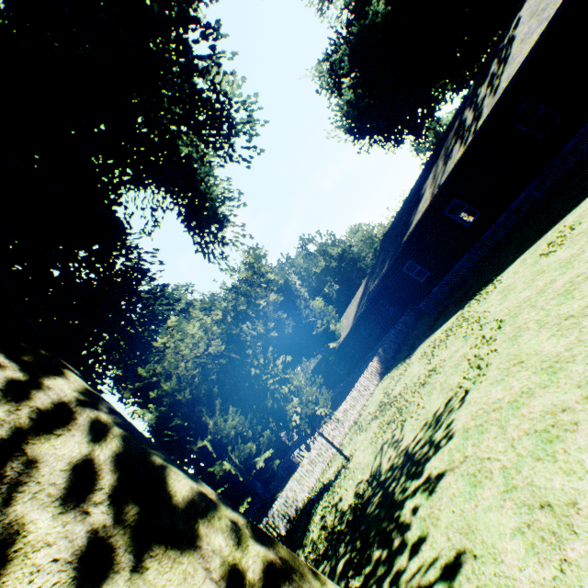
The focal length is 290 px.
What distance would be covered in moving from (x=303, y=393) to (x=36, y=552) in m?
13.9

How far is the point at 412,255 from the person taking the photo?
20062mm

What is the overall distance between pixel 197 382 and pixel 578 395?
31460mm

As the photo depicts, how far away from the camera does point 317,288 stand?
152 ft

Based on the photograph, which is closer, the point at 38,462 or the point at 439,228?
the point at 38,462

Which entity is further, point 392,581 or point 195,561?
point 392,581

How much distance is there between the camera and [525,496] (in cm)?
402

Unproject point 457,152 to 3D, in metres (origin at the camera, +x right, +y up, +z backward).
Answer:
(8.18, 7.07, -14.74)

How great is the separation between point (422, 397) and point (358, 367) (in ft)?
91.1

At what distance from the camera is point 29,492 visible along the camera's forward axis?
2375 mm

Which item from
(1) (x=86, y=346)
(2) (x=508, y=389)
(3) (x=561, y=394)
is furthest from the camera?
(1) (x=86, y=346)

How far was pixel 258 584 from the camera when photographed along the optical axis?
94.8 inches

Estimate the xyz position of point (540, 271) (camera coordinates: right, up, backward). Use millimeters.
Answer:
(7453, 680, -8883)

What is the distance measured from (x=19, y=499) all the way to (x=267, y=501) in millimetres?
31600

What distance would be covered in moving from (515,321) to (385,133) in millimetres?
30043

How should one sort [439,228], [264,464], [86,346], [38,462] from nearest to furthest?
[38,462]
[86,346]
[439,228]
[264,464]

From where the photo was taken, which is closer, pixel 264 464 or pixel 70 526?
pixel 70 526

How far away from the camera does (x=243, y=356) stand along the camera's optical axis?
3894 cm

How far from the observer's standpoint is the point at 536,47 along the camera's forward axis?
36.1 ft

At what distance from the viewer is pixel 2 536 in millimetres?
2156

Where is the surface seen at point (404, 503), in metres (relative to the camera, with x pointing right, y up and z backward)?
(2.58, -4.87, -6.86)

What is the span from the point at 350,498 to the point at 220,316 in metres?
25.2

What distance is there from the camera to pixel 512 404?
5664mm
